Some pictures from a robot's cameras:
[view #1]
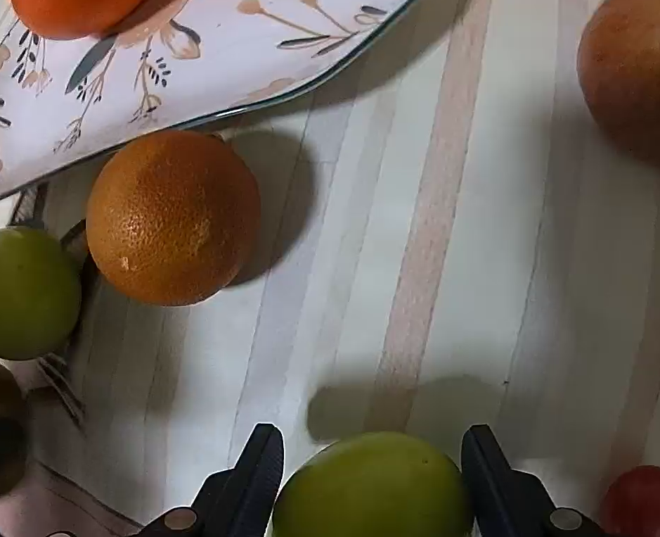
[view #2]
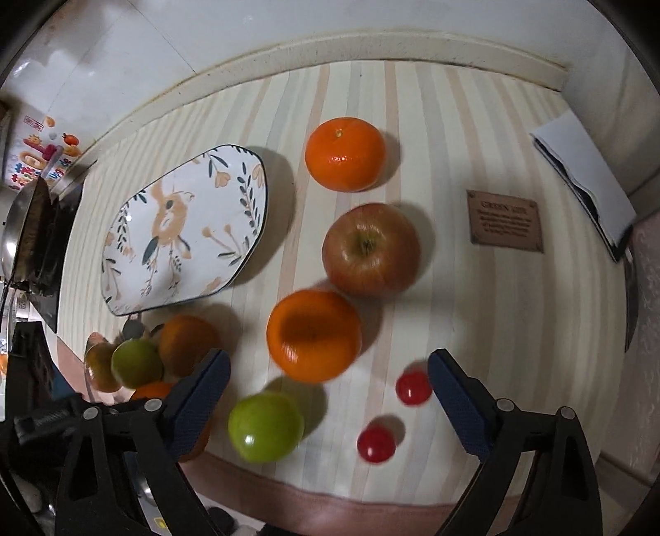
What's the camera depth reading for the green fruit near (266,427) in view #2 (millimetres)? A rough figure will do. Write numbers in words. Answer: One hundred forty-two millimetres.
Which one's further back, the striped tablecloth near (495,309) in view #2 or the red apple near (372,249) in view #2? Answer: The striped tablecloth.
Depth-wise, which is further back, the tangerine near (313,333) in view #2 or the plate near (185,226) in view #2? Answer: The plate.
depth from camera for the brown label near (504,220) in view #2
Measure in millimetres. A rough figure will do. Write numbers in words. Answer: One hundred seventy millimetres.
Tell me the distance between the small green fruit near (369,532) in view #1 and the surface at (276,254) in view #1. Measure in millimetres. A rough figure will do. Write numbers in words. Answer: Ninety-five millimetres.
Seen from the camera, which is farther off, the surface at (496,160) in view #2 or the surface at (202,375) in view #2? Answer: The surface at (496,160) in view #2.
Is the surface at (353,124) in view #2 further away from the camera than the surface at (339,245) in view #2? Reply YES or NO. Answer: YES.
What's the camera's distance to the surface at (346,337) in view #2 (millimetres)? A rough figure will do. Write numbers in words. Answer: One hundred forty-nine millimetres.
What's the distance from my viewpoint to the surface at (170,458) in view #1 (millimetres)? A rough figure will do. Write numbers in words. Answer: One hundred forty-nine millimetres.
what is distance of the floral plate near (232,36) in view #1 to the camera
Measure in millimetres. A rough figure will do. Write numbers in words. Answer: One hundred sixty-one millimetres.
